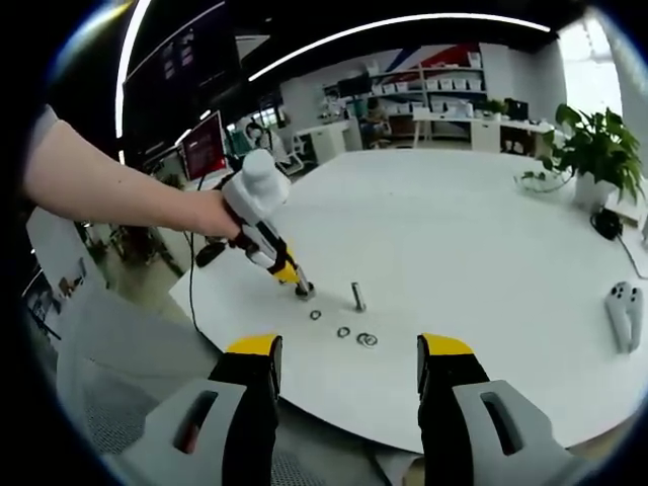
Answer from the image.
Q1. For pixel [489, 89] and pixel [347, 287], whose distance to the camera is larger?
A1. Pixel [489, 89]

Q2. Distance from camera to pixel [459, 108] minus distance to pixel [472, 236]: what is it?
A2. 191.5 cm

Q3. Which one is less deep in the scene, pixel [496, 246] or pixel [403, 188]?
A3. Pixel [496, 246]

Q4. distance from camera to pixel [331, 137]?
A4. 326.9 cm

